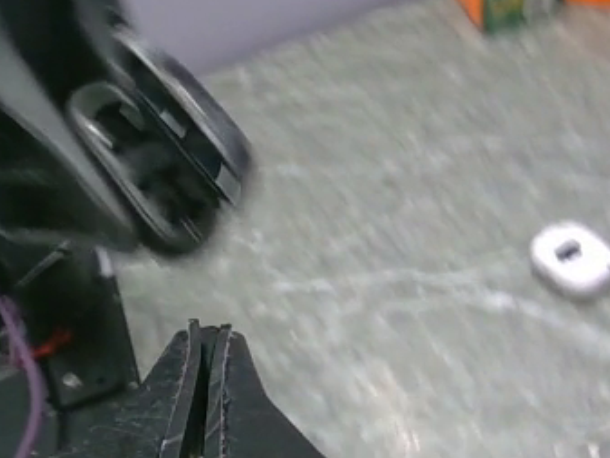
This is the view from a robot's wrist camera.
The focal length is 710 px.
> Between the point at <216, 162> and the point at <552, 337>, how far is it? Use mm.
The estimated distance from the point at <216, 162> to the point at <552, 337> is 358 millimetres.
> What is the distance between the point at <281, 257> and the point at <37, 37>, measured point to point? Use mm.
Between the point at <281, 257> and the point at <37, 37>, the distance is 343 millimetres.
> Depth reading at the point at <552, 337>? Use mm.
The point at <552, 337> has a depth from the camera of 494 millimetres.
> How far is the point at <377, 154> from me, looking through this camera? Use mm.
The range from the camera to the point at <377, 154> is 644 millimetres.
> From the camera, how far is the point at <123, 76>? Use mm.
In this image, the depth of the point at <123, 76> is roughly 238 millimetres.
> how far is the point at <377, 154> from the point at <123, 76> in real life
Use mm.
The vector from the point at <123, 76> to the point at <377, 154> has a length of 424 millimetres.
